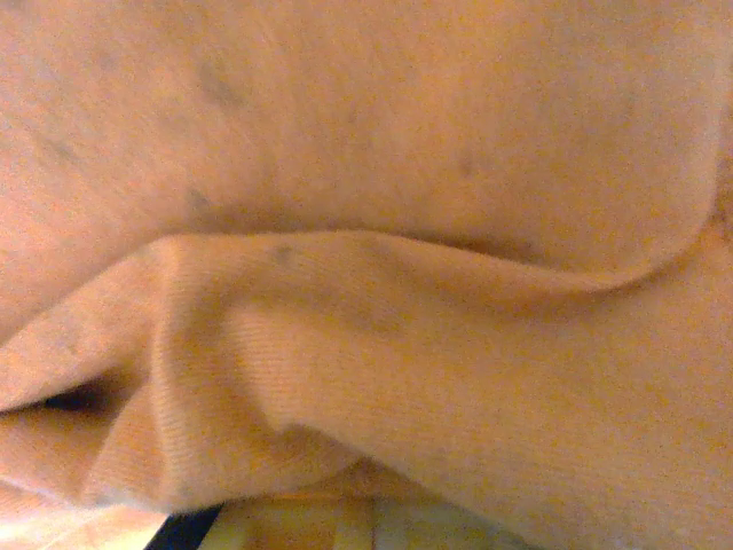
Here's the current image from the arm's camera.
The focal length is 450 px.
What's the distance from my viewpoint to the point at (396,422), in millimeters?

62

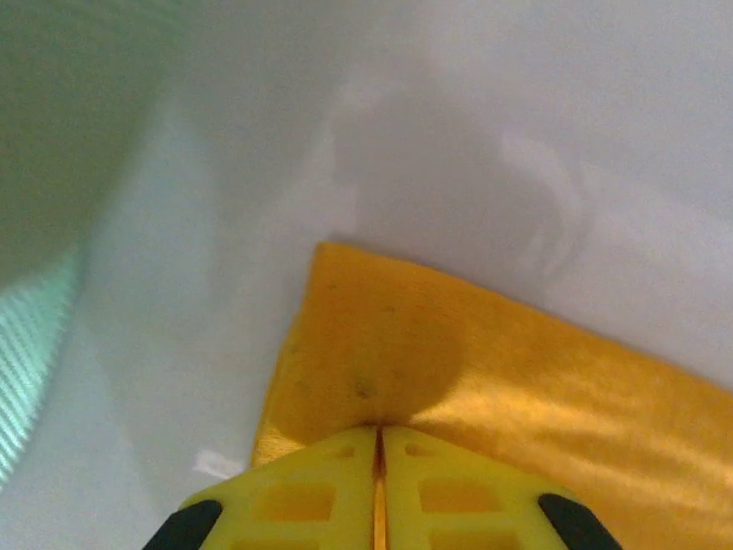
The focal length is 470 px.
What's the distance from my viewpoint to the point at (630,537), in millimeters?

93

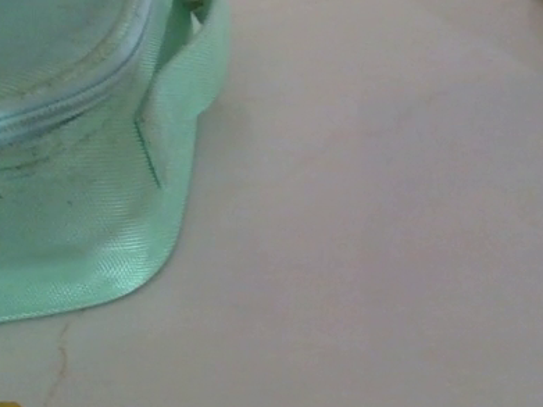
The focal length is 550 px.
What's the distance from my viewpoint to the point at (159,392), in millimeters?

185

